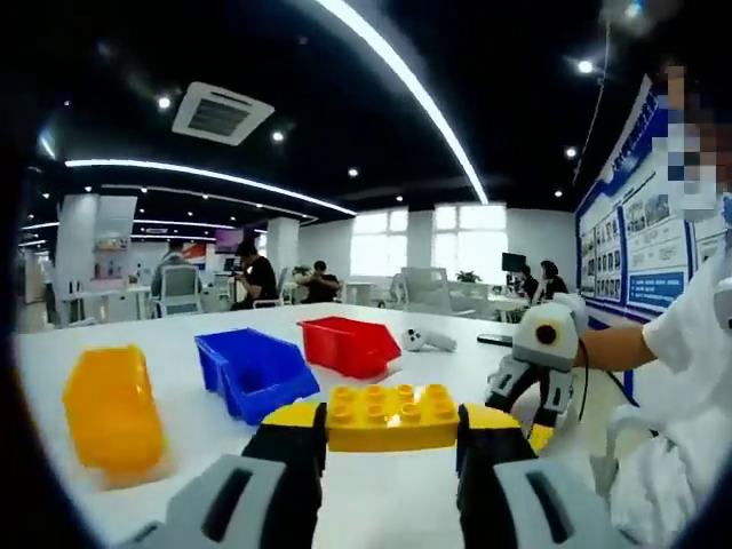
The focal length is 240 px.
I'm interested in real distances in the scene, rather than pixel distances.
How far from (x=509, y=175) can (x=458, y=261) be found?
209.7 cm

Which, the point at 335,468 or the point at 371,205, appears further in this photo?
the point at 371,205

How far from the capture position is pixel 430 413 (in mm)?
104

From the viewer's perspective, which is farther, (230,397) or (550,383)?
(230,397)

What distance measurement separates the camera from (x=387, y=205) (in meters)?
5.430

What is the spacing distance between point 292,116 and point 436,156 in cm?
215.9

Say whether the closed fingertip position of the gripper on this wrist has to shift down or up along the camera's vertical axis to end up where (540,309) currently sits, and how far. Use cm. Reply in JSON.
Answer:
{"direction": "up", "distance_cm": 3.6}

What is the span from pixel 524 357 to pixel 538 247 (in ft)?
16.021

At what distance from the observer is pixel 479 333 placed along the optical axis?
741 millimetres

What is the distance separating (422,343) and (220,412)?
443mm

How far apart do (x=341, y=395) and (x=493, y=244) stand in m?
5.045

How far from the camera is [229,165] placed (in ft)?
9.425

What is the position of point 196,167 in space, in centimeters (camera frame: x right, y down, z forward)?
(-285.1, -196.3, 246.5)

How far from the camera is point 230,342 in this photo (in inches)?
12.83

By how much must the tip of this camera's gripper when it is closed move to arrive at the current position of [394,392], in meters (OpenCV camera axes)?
(0.009, 0.001, -0.003)

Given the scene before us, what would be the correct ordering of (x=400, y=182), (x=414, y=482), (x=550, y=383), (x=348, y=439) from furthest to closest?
1. (x=400, y=182)
2. (x=550, y=383)
3. (x=414, y=482)
4. (x=348, y=439)

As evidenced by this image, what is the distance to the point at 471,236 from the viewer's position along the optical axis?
468.8 centimetres

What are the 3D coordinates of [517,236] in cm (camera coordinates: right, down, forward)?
(271.8, -120.0, 422.1)

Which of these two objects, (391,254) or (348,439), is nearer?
(348,439)

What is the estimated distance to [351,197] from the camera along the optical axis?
193.26 inches

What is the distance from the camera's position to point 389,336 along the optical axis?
1.493 feet

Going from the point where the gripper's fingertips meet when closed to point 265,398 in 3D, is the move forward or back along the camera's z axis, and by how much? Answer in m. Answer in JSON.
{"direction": "forward", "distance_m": 0.101}

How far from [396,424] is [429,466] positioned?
142 millimetres

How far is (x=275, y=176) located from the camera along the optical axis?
3.669 m

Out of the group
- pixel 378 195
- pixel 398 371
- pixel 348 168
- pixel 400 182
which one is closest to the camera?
pixel 398 371

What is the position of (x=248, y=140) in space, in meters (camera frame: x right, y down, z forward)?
(-1.790, -2.085, 2.363)

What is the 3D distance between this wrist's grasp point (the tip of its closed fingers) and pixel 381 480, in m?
0.119
